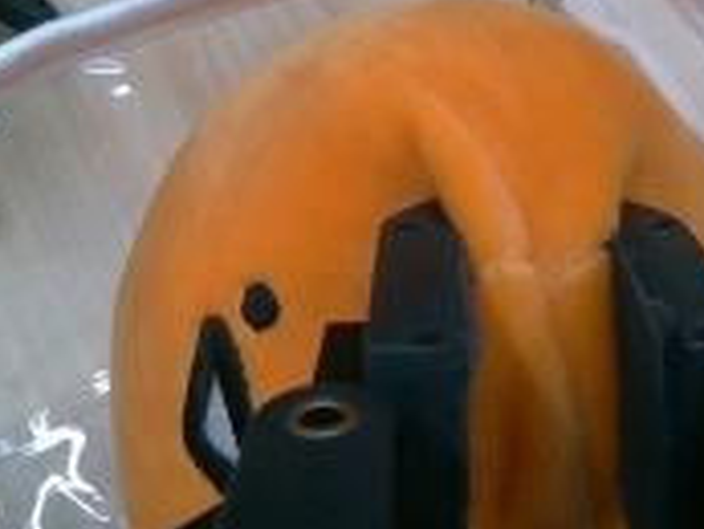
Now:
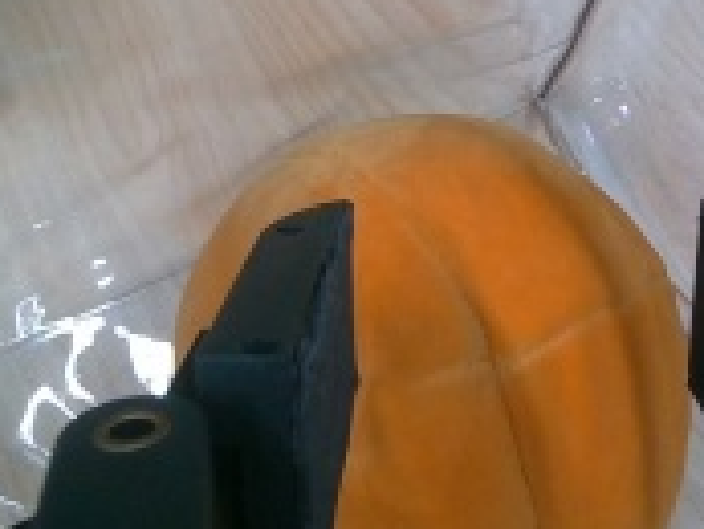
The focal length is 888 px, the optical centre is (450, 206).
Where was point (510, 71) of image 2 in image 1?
hidden
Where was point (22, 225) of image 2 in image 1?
[30, 344]
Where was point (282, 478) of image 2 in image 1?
on the gripper
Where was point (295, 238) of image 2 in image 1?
on the gripper
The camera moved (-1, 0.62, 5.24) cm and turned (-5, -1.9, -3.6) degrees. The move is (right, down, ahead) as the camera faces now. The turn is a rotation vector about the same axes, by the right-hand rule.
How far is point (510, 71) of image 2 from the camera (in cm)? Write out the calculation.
Match in image 1: hidden, so can't triangulate
Depth ≈ 29.5 cm
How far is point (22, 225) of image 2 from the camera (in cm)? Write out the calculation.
Match in image 1: (30, 344)
Lens distortion: small
With the camera's turn undone = (30, 344) rotated by (5, 1.9, 3.6) degrees = (64, 239)
Parallax in x = 64 − 22 = 42 px
Pixels from centre = 64 − 450 = -386 px
Depth = (focal length × move right − pixels from centre × move ahead) ÷ parallax = (888 × (-1) − (-386) × 5.24) ÷ 42 = (-888 − (-2022.64)) ÷ 42 = 1134.64 ÷ 42 = 27.0 cm
